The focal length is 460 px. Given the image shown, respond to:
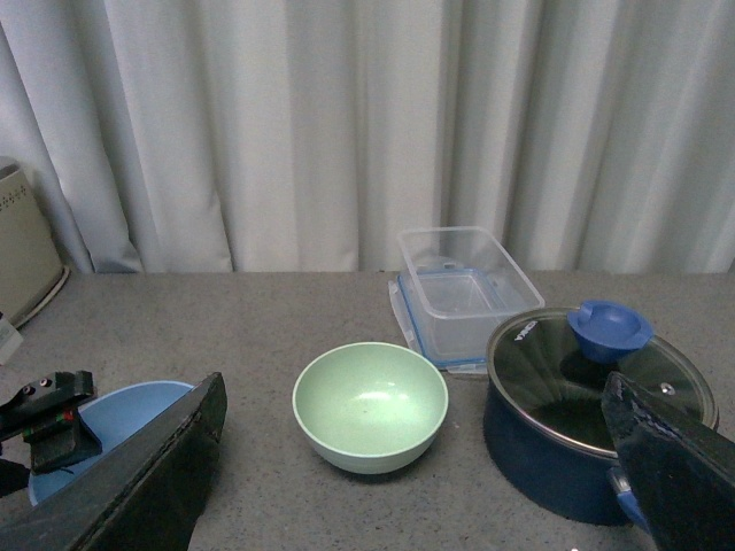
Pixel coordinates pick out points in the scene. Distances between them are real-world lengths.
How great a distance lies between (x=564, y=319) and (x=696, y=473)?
355 millimetres

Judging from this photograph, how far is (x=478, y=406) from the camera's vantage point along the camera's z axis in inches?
17.91

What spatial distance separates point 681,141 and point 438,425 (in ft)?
1.68

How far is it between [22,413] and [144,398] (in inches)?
4.12

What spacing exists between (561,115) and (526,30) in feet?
0.40

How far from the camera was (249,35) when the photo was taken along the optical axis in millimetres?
523

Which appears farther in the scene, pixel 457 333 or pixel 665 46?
pixel 665 46

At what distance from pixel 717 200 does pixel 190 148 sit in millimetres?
731

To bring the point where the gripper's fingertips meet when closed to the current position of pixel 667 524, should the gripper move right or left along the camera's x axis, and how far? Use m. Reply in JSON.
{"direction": "right", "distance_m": 0.047}

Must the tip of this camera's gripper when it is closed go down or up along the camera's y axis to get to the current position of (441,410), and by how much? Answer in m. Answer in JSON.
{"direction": "down", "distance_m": 0.086}

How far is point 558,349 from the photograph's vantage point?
0.39 meters

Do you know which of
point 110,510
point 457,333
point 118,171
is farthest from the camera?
point 118,171

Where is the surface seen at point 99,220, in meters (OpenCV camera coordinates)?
(-0.372, -0.084, 0.629)

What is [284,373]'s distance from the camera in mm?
501

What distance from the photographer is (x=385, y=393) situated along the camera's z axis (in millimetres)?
452

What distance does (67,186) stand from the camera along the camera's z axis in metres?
0.59

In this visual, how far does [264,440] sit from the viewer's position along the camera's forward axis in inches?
16.62

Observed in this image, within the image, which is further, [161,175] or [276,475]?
[161,175]

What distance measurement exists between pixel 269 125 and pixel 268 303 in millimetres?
232

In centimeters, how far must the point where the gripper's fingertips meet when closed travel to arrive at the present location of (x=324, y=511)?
31.0

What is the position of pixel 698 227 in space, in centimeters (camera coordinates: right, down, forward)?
(49.3, -8.0, 67.6)

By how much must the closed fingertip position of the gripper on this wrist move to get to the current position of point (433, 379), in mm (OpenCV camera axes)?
(52, 68, 321)

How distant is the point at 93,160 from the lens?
58.5cm

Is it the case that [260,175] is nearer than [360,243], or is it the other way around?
[260,175]

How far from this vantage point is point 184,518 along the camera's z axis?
0.08 meters

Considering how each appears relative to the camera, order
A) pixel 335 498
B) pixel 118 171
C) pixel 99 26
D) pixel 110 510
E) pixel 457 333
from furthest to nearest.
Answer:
pixel 118 171, pixel 99 26, pixel 457 333, pixel 335 498, pixel 110 510

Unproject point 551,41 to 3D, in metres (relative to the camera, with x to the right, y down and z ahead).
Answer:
(0.230, -0.299, 0.567)
